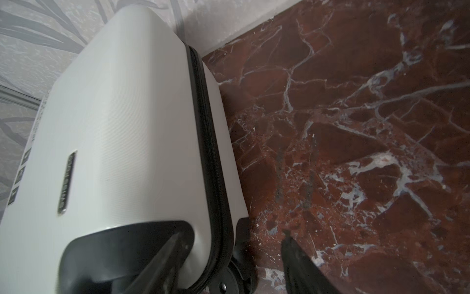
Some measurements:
[request] If the suitcase at pixel <126, 179> were pushed directly away from the centre of the photo, which way would it move in the image, left or right?
[reply] left
[request] Should the camera pan right to bring the suitcase at pixel <126, 179> to the centre of the shot?
[reply] no
